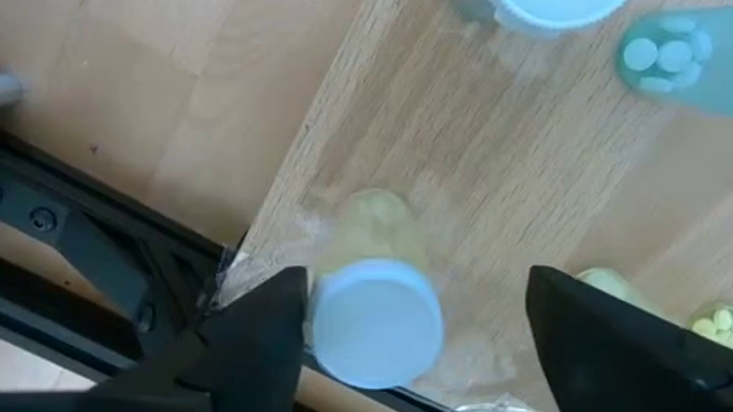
Of the spot at (154, 288) and the spot at (677, 6), the shallower in depth is the spot at (677, 6).
The scene depth at the spot at (580, 90) is 14 centimetres.
The estimated depth of the spot at (677, 230) from the camera is 16 centimetres.
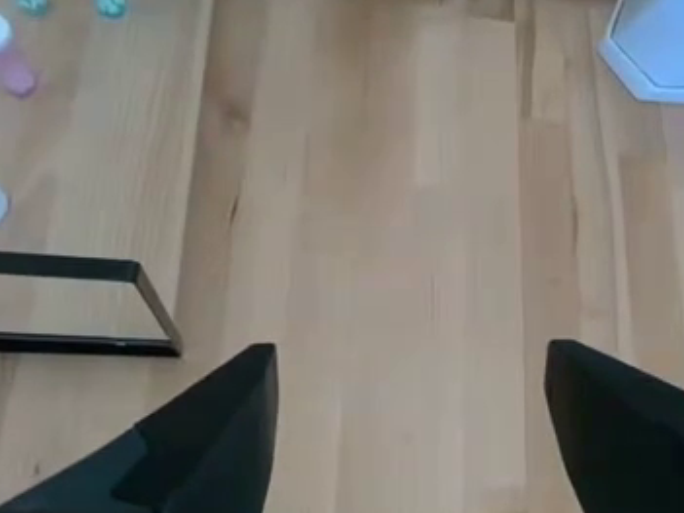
The scene depth at the spot at (283, 229) is 51 centimetres.
The estimated depth of the spot at (377, 39) from the camera is 59 centimetres.
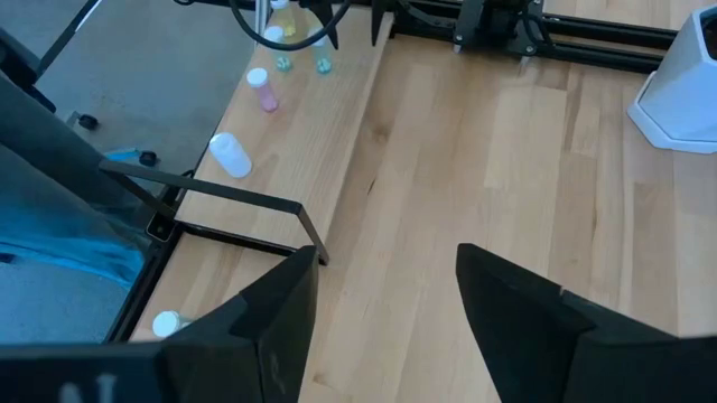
The scene depth at the spot at (27, 277) is 143 centimetres.
The estimated depth of the spot at (503, 357) from the camera is 8 centimetres.
